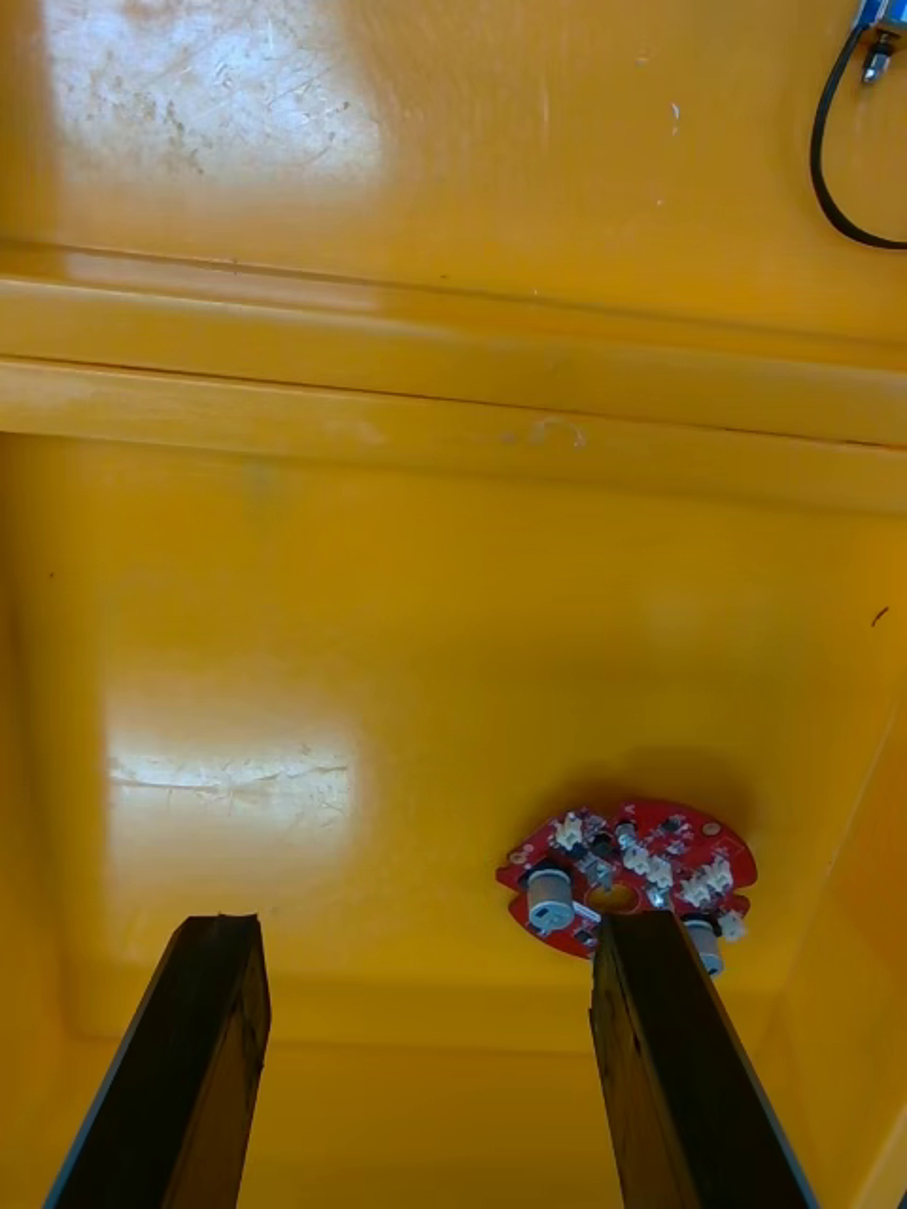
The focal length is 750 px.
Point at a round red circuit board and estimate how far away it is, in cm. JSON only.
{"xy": [688, 862], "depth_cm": 26.4}
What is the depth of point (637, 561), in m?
0.236
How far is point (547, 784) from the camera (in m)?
0.268
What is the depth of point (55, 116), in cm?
18.6
